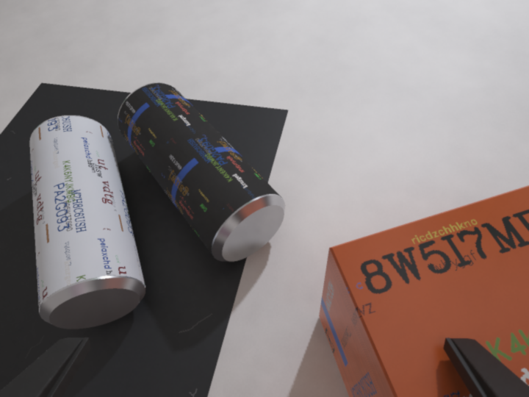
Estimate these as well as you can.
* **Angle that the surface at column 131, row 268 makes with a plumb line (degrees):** 19°
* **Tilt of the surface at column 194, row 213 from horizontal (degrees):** 57°
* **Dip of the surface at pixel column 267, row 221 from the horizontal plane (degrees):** 90°
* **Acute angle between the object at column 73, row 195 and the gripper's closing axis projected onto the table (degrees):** 68°
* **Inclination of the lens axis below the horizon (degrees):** 57°
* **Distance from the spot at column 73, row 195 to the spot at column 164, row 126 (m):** 0.067 metres
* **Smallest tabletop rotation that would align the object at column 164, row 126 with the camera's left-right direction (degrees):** 53°
